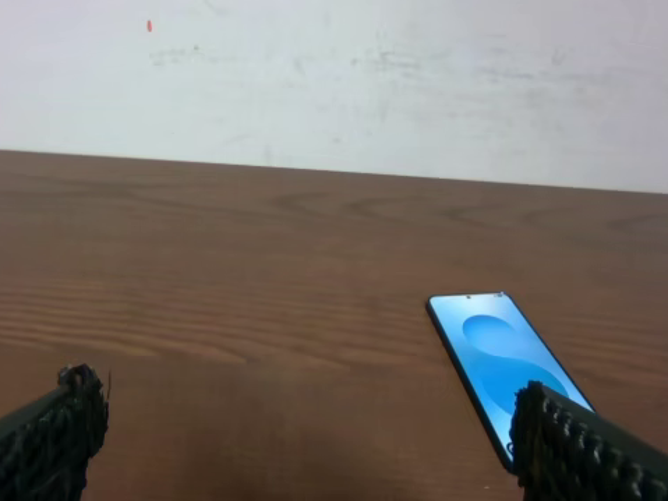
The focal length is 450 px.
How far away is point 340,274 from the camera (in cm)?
41.8

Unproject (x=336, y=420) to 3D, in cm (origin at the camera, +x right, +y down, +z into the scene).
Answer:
(0.1, 10.7, 28.6)

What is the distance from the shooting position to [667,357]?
14.29 inches

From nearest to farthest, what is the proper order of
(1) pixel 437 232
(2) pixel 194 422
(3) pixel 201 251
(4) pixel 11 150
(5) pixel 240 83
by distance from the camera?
1. (2) pixel 194 422
2. (3) pixel 201 251
3. (1) pixel 437 232
4. (5) pixel 240 83
5. (4) pixel 11 150

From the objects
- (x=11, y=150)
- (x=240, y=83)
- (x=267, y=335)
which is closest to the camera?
(x=267, y=335)

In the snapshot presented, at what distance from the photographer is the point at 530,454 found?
95mm

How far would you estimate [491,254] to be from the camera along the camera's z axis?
0.47 meters

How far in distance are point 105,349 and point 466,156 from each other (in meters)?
0.49

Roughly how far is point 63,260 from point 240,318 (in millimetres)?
183

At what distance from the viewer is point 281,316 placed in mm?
363

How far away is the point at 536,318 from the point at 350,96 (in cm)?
33.8

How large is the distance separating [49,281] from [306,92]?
0.36 meters

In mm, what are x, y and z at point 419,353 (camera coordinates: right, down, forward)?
(63, 77, 341)

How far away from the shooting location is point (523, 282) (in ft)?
1.42

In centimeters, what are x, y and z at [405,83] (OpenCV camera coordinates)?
(8.6, -20.4, 55.6)

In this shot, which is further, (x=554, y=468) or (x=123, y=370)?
(x=123, y=370)

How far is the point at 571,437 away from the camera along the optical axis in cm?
8.1

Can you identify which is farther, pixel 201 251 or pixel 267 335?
pixel 201 251

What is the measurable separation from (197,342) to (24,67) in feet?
1.50

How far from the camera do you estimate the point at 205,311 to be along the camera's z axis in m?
0.36

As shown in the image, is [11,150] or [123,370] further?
[11,150]

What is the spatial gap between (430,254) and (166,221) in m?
0.28

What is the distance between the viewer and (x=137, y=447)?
256 mm
